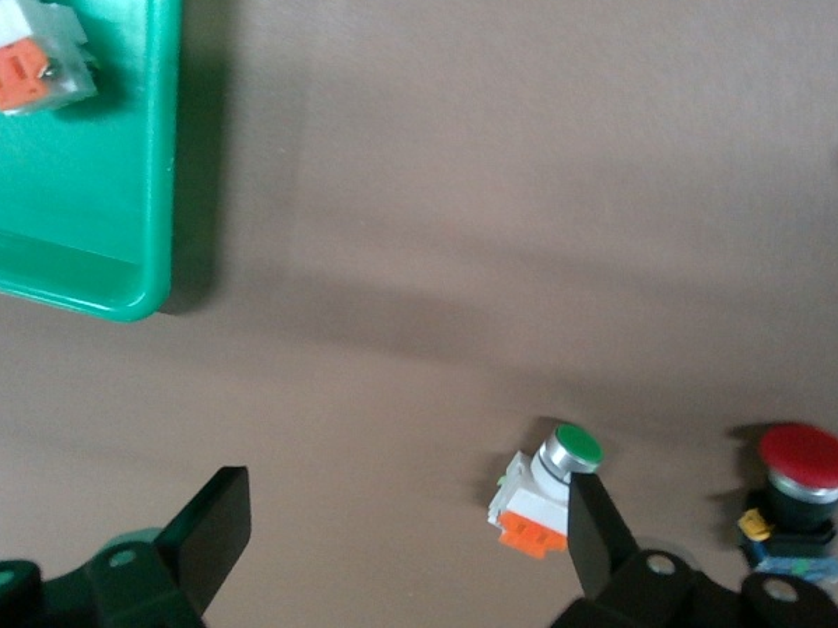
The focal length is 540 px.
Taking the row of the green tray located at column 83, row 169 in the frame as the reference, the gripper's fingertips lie below it.
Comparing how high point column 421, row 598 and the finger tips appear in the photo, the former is lower.
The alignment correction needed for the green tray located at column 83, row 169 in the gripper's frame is 15.7 centimetres to the left and 11.4 centimetres up.
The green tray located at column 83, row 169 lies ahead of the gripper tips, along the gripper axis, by 9.5 centimetres.
